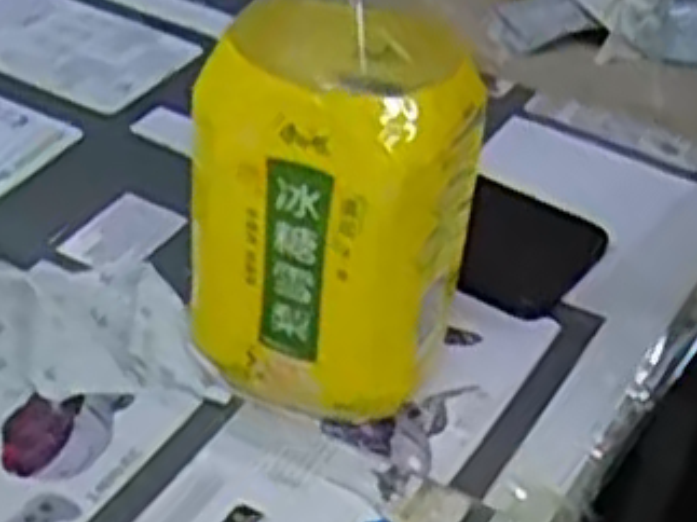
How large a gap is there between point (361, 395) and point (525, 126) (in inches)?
10.30

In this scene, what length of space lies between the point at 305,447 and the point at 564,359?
0.435ft

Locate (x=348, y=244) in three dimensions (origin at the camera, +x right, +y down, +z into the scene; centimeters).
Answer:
(0.0, -0.6, 48.8)

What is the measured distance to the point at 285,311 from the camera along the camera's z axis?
51.6 cm

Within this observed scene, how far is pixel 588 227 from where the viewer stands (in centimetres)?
65.5

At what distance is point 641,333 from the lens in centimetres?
62.0

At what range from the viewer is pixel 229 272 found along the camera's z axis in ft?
1.71

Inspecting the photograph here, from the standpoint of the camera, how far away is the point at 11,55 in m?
0.75

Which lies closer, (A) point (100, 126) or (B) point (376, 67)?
(B) point (376, 67)

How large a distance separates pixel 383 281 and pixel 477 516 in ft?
0.32

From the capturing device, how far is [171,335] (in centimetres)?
55.9

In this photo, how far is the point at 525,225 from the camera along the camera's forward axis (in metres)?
0.65

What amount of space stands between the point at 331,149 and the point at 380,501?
0.14 metres

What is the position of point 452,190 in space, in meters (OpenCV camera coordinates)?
(0.038, -0.026, 0.517)

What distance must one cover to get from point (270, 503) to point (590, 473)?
130 millimetres

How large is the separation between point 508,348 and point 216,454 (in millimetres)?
140

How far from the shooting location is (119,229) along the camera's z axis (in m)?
0.64

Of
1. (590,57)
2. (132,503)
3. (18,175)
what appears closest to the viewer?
(132,503)

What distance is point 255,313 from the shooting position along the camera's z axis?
1.715ft

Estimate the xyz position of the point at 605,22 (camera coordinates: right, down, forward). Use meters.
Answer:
(0.150, -0.139, 0.826)

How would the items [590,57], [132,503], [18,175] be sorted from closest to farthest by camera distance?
[132,503] → [18,175] → [590,57]

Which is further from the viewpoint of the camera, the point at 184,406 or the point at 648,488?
the point at 648,488

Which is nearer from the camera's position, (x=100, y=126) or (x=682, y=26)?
(x=100, y=126)
